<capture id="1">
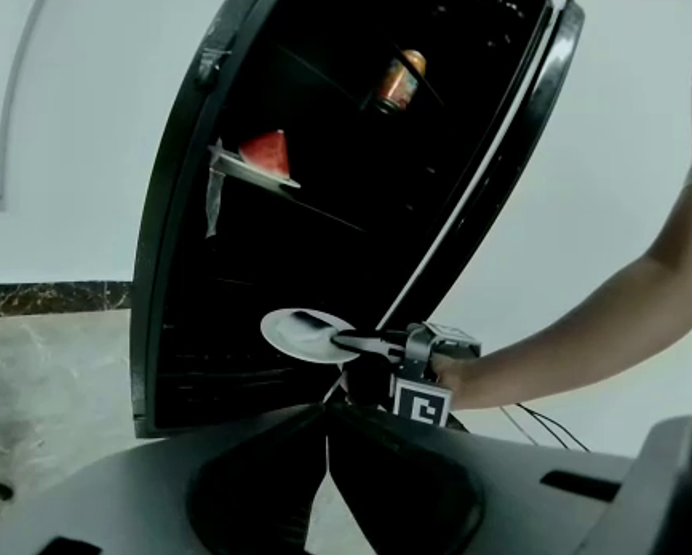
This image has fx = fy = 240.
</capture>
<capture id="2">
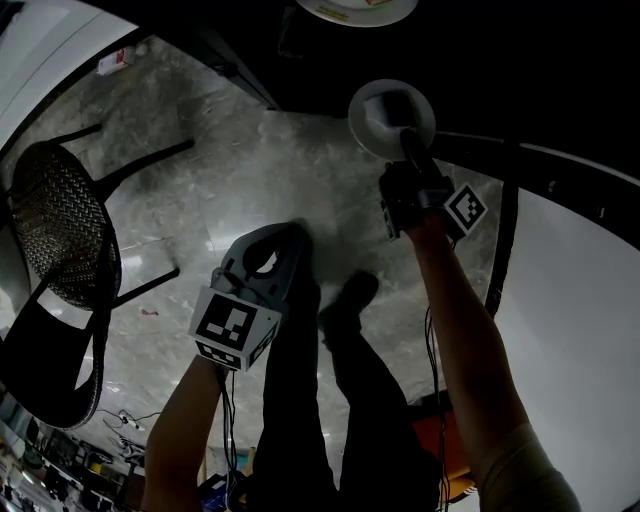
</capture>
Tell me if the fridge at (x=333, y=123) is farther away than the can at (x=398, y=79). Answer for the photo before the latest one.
Yep.
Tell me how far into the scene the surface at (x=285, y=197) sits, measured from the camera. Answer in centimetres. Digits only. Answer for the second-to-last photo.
25.7
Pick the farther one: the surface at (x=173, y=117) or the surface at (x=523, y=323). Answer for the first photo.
surface at (x=523, y=323)
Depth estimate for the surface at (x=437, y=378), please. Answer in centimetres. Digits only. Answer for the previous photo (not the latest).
24.1
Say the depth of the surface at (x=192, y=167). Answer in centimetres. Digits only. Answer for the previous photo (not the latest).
15.2
